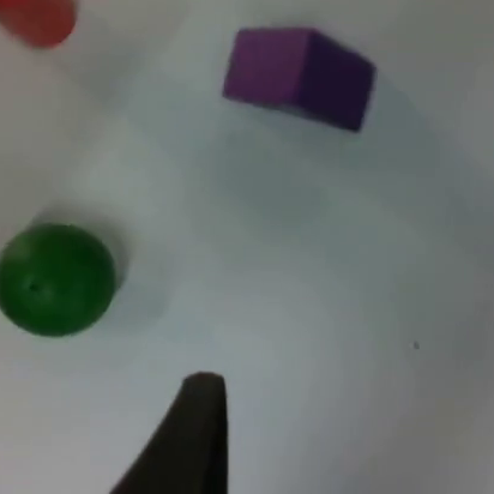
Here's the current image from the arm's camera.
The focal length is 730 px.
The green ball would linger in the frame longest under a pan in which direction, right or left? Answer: Left.
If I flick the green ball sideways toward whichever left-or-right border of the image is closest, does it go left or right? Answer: Left.
